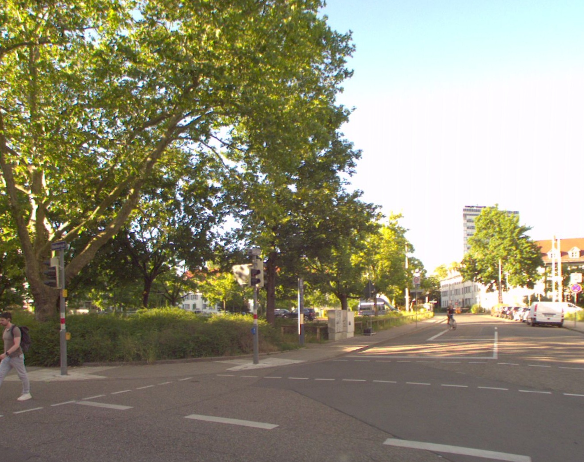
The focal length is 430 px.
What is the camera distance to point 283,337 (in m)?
20.5

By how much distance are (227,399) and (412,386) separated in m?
3.68

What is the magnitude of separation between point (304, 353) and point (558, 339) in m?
13.0

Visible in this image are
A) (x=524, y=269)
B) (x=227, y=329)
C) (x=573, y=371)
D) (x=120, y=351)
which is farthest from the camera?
(x=524, y=269)

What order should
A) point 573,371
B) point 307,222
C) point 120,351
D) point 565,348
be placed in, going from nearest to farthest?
point 573,371
point 120,351
point 565,348
point 307,222

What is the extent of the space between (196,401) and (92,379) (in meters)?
4.34

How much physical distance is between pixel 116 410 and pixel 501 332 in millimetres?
23757

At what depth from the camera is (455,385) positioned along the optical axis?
28.1ft

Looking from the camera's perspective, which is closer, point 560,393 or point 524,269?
point 560,393

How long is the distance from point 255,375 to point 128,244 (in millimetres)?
16968

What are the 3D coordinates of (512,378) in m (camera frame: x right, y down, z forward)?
(4.69, 3.12, 9.39)

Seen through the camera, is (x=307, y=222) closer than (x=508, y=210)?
Yes

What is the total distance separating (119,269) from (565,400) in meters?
22.9

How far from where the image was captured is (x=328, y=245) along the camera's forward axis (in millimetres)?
23461

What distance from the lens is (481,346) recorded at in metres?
16.6

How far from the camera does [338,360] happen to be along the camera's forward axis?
44.5ft

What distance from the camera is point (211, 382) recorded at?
31.1ft

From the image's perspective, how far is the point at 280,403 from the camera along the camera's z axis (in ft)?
23.1

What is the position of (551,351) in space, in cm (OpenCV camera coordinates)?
(881, 413, 1530)

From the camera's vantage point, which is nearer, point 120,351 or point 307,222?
point 120,351

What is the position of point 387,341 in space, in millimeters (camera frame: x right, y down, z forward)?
(4644, 5376, 21354)

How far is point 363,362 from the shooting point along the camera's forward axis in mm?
12837

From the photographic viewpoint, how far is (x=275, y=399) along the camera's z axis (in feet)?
24.1
